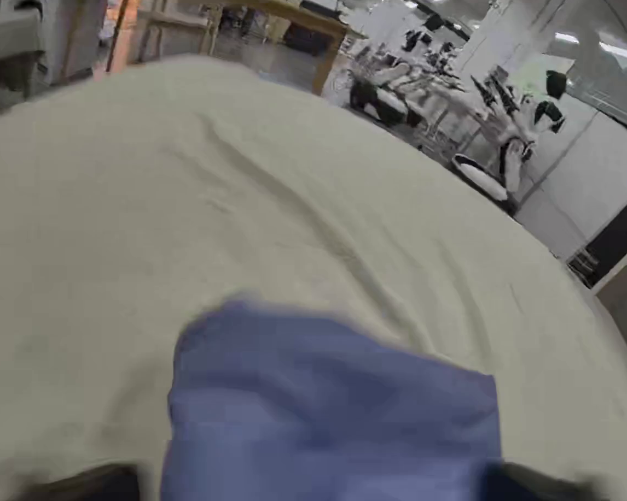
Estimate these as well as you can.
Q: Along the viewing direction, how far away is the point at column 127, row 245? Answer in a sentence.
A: From where the picture was taken, the point at column 127, row 245 is about 21.5 centimetres away.
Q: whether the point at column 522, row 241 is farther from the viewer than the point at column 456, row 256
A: Yes.
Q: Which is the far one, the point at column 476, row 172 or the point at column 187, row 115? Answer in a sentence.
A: Between the point at column 476, row 172 and the point at column 187, row 115, the one lying at greater depth is the point at column 476, row 172.
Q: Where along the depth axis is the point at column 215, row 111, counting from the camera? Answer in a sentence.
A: From the viewpoint of this photo, the point at column 215, row 111 is 48.9 centimetres away.
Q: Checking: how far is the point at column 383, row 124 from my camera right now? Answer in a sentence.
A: The distance from the camera to the point at column 383, row 124 comes out to 351.9 centimetres.
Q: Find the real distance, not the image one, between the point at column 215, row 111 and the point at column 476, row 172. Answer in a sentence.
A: A string stretched from the point at column 215, row 111 to the point at column 476, row 172 would measure 242.4 centimetres.
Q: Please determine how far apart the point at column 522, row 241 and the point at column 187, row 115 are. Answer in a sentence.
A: The Euclidean distance from the point at column 522, row 241 to the point at column 187, row 115 measures 87.9 centimetres.
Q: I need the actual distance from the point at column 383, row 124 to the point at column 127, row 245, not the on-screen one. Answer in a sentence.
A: The point at column 383, row 124 and the point at column 127, row 245 sit about 375.9 centimetres from each other.
